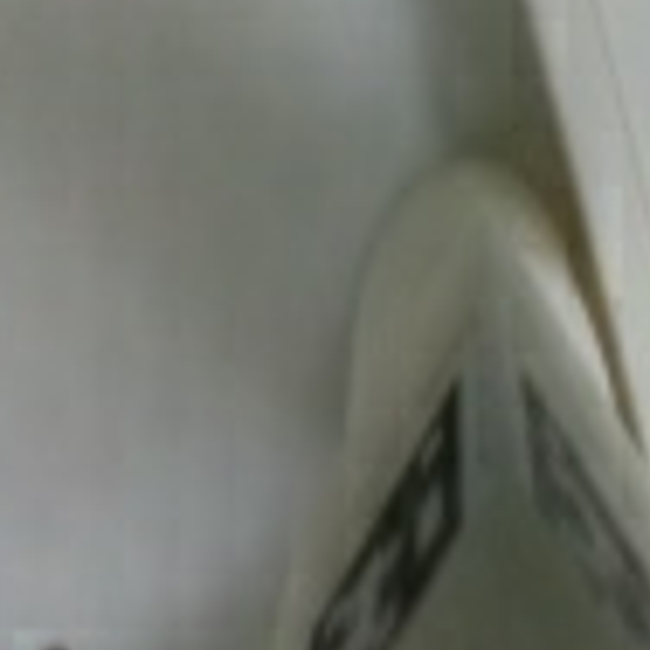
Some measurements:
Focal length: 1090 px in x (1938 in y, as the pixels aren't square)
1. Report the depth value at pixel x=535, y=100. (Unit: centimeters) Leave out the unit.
14.9
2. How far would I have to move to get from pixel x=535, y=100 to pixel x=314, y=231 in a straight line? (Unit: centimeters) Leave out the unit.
3.3
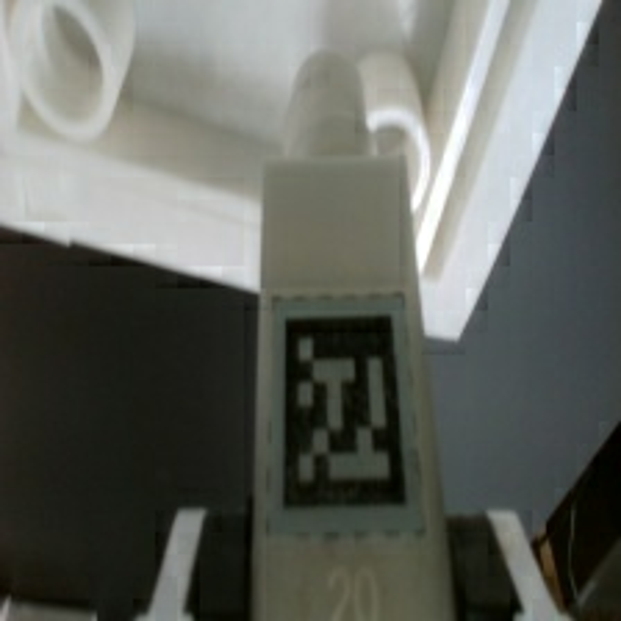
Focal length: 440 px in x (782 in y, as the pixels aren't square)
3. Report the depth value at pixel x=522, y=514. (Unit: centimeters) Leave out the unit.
32.6
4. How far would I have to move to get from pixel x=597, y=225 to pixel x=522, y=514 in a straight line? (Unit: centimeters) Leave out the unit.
15.7
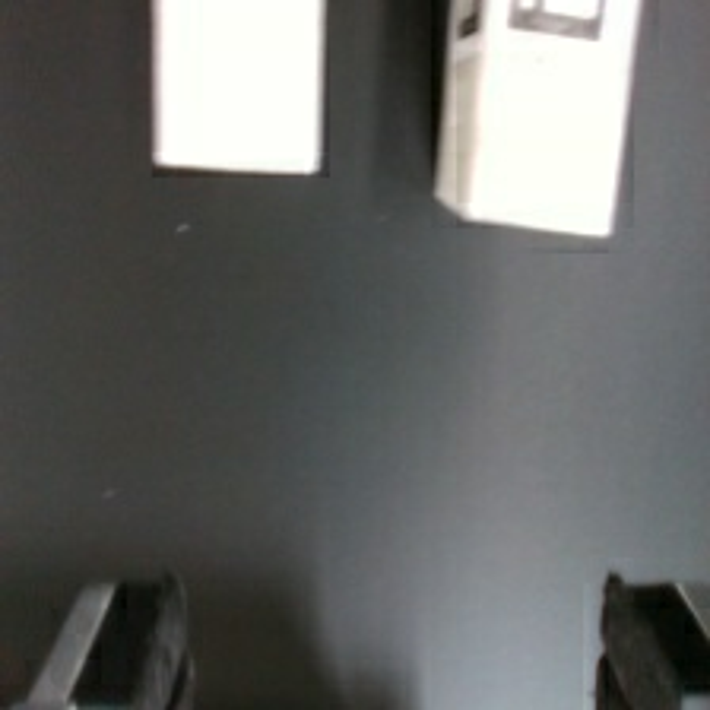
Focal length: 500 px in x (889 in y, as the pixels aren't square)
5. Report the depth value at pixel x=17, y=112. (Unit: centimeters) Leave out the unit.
12.4
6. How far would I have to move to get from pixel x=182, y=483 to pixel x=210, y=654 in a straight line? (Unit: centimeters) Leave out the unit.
3.1
